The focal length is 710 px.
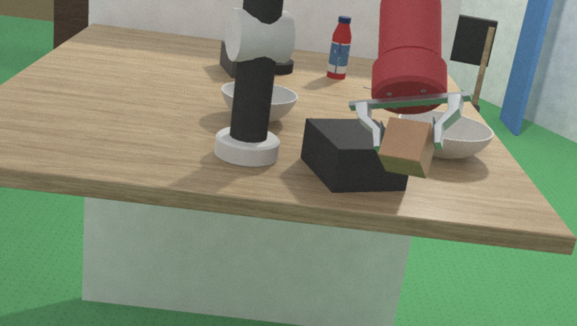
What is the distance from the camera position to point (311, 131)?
1131 mm

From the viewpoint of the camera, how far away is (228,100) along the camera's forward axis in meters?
1.295

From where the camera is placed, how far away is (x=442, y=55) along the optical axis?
1954 millimetres

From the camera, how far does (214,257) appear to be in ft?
7.198

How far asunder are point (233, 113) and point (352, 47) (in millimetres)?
903

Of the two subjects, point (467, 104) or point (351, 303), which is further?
point (351, 303)

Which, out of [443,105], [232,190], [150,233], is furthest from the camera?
[150,233]

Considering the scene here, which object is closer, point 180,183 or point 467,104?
point 180,183

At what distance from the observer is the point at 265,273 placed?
221.1 cm

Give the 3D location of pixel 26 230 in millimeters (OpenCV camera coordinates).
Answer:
(-964, 249, 2621)

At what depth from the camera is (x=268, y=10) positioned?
3.422ft

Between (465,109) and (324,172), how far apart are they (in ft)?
2.046

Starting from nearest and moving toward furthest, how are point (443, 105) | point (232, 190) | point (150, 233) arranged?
point (232, 190)
point (443, 105)
point (150, 233)

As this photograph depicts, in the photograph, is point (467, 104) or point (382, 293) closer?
point (467, 104)

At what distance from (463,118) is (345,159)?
0.401 meters

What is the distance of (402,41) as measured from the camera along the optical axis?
0.718m

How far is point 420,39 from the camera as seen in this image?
2.351ft

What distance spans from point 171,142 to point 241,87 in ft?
0.547

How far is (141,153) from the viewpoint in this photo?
1.111 metres

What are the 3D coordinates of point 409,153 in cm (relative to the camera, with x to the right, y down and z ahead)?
(11.5, -0.9, 67.7)

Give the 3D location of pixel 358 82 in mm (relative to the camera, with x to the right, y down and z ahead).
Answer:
(168, -192, 1700)

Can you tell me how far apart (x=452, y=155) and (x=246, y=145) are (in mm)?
374

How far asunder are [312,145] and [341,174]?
0.317 feet
